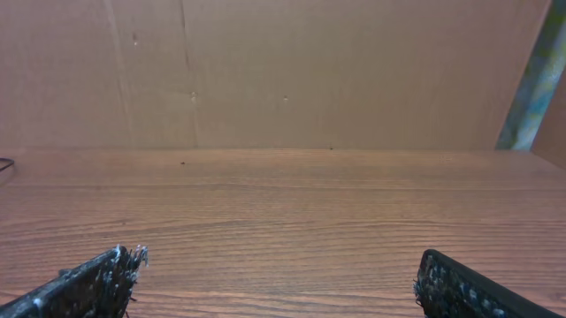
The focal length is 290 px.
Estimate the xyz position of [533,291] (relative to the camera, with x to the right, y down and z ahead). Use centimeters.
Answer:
(26.9, 14.1, 30.2)

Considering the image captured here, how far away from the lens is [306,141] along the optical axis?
24.94 inches

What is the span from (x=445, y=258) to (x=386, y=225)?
0.34 meters

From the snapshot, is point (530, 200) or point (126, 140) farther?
point (126, 140)

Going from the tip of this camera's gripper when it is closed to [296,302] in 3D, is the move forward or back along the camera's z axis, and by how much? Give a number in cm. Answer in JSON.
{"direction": "forward", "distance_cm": 19.6}

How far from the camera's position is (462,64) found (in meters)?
0.56

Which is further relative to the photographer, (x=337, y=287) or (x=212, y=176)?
(x=212, y=176)

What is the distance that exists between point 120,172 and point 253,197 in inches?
10.64

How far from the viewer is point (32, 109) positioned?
60.6 centimetres

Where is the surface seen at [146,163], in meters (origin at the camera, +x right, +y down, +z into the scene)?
(-0.268, 0.012, 0.572)

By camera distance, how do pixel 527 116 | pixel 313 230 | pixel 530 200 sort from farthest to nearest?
1. pixel 527 116
2. pixel 530 200
3. pixel 313 230

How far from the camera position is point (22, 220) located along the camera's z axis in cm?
40.8

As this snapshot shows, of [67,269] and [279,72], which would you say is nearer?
[67,269]

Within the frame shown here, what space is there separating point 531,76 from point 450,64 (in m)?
0.17

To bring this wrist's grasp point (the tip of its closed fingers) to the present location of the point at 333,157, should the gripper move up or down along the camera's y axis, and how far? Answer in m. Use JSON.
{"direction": "up", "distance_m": 0.035}

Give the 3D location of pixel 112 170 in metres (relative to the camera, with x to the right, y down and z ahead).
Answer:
(-0.323, 0.023, 0.549)

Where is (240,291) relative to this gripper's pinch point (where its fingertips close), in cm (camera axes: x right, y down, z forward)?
(-4.2, 10.7, 20.7)

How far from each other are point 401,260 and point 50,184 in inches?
22.73

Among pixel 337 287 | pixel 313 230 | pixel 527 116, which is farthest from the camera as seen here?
pixel 527 116

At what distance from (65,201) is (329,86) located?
0.51m

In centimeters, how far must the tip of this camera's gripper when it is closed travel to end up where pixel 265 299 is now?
22.8

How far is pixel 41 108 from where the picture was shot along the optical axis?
1.989ft

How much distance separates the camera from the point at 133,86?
58.8 cm

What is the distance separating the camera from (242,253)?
0.35m

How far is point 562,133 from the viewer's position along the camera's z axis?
56.3 cm

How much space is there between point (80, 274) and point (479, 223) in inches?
18.64

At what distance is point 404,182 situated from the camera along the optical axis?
504mm
